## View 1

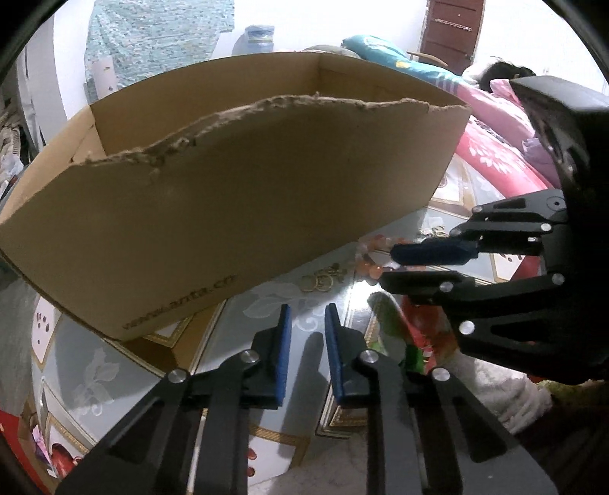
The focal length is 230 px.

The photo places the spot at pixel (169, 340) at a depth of 12.2 cm.
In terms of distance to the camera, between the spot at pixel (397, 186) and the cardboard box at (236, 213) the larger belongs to the spot at pixel (397, 186).
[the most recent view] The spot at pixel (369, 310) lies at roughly 14.5 cm from the camera.
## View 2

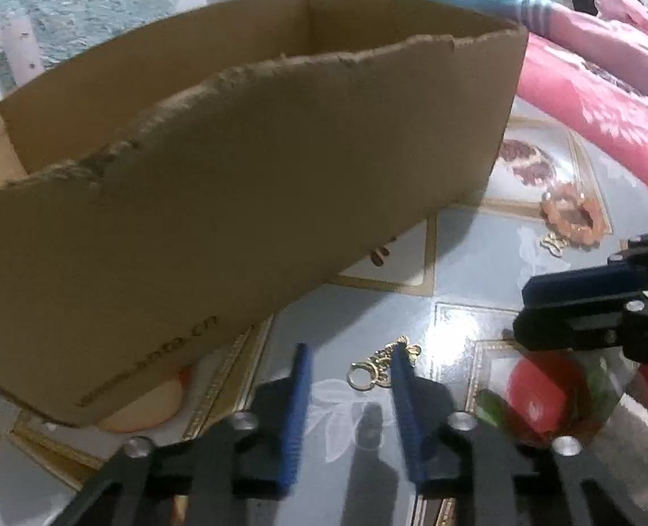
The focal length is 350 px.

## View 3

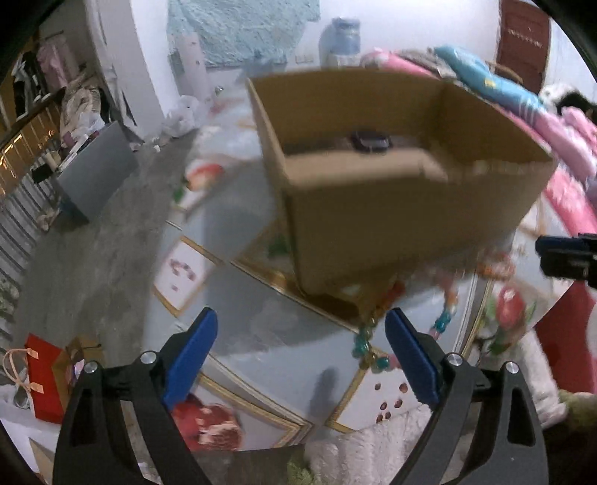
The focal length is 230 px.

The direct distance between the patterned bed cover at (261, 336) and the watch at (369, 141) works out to 25.7 cm.
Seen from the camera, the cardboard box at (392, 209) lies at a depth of 9.7 cm.
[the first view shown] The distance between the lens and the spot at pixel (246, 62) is 19.5 cm.
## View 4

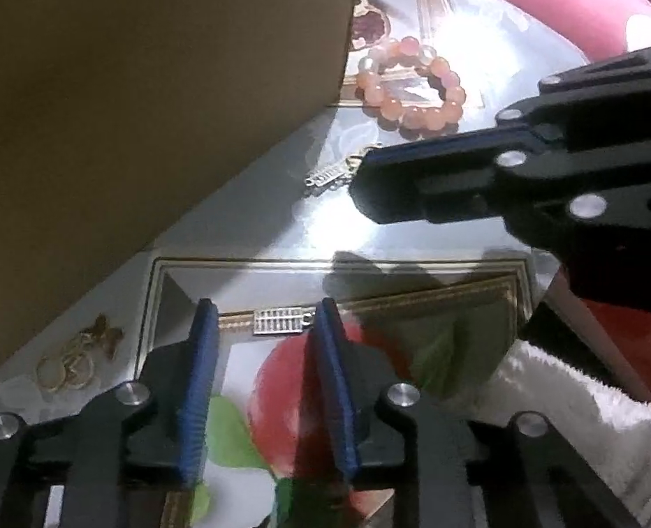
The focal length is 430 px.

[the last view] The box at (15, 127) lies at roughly 6.6 cm from the camera.
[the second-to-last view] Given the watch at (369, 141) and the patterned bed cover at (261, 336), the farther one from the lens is the watch.
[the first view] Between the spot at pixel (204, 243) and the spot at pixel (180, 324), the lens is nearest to the spot at pixel (204, 243).
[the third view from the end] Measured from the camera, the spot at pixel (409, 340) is 14.9 cm away.
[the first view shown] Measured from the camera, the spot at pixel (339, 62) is 21.0 cm away.
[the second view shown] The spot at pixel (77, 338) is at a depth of 9.4 cm.
